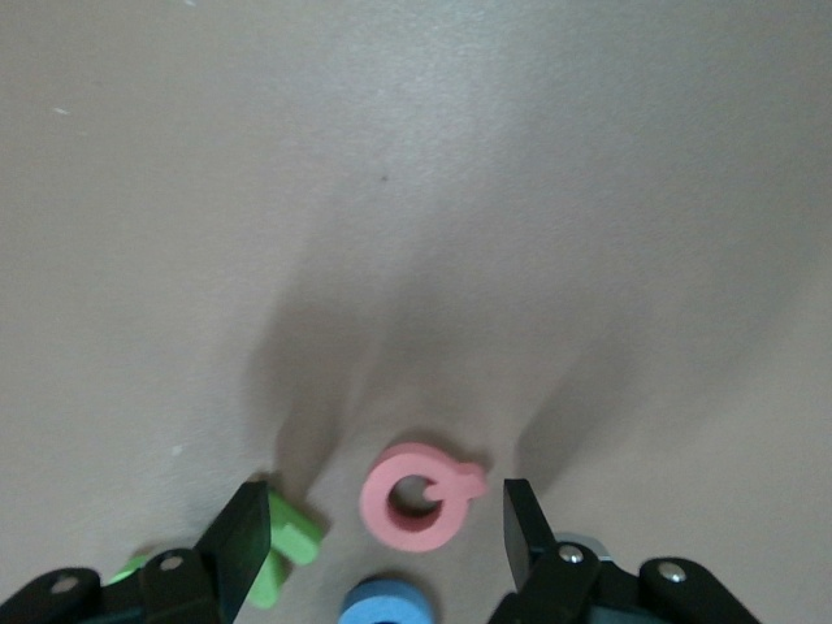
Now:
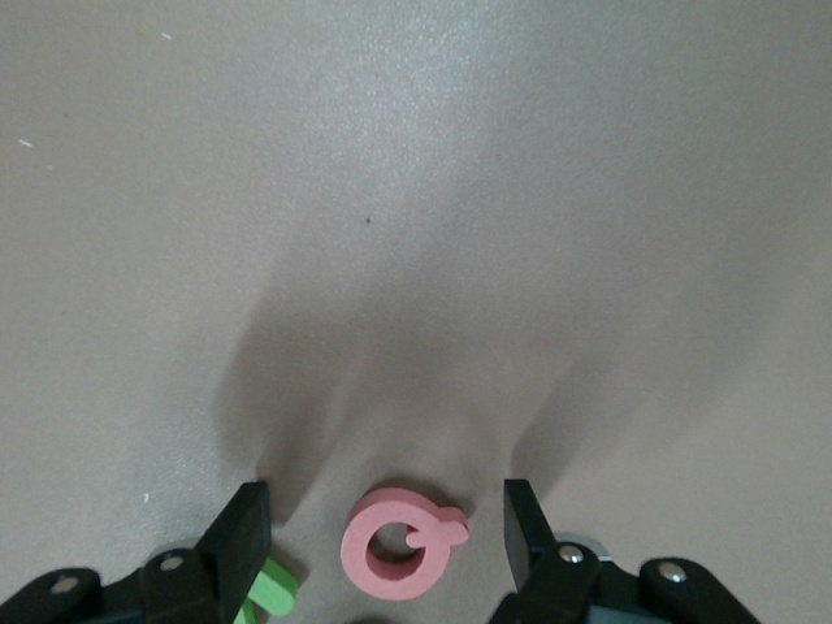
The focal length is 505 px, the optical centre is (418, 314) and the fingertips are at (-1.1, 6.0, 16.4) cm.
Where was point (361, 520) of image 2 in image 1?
[381, 473]
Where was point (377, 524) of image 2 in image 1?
[397, 477]
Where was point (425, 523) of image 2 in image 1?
[444, 476]
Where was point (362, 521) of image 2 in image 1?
[382, 474]
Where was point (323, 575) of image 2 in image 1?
[345, 527]
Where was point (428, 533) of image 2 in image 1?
[447, 486]
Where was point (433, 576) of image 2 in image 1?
[452, 529]
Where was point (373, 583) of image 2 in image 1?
[393, 535]
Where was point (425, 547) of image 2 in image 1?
[444, 500]
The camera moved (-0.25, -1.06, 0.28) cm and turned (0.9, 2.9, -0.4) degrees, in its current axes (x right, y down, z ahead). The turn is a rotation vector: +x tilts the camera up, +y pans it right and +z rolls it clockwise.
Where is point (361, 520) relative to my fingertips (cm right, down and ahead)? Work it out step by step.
In image 1: (381, 473)
Lens distortion: small
With the camera's turn undone = (381, 473) rotated by (-0.9, -2.9, 0.4) degrees = (354, 482)
Shift in y = 482 - 520 = -38 px
Pixels from centre = 482 - 314 = 168 px
Depth = (focal length * move down - pixels from centre * move ahead) / shift = (505 * (-1.06) - 168 * 0.28) / (-38) = (-535.3 - 47.04) / (-38) = -582.34 / (-38) = 15.3 cm
Right of the camera = (x - centre x) * depth / focal length = (361 - 418) * 15.3 / 505 = -1.7 cm
Down from the camera = (y - centre y) * depth / focal length = (520 - 314) * 15.3 / 505 = 6.2 cm
From the fingertips = (right, down, depth) - fingertips = (-1.7, 6.2, 15.3) - (-1.1, 6.0, 16.4) = (-0.6, 0.2, -1.1) cm
Between the fingers? yes
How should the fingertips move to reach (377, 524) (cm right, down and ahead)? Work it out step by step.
In image 1: (397, 477)
Lens distortion: small
With the camera's turn undone = (397, 477) rotated by (-0.9, -2.9, 0.4) degrees = (370, 486)
Shift in y = 486 - 524 = -38 px
Pixels from centre = 486 - 314 = 172 px
Depth = (focal length * move down - pixels from centre * move ahead) / shift = (505 * (-1.06) - 172 * 0.28) / (-38) = (-535.3 - 48.16) / (-38) = -583.46 / (-38) = 15.4 cm
Right of the camera = (x - centre x) * depth / focal length = (377 - 418) * 15.4 / 505 = -1.3 cm
Down from the camera = (y - centre y) * depth / focal length = (524 - 314) * 15.4 / 505 = 6.4 cm
From the fingertips = (right, down, depth) - fingertips = (-1.3, 6.4, 15.4) - (-1.1, 6.0, 16.4) = (-0.2, 0.4, -1.0) cm
Between the fingers? yes
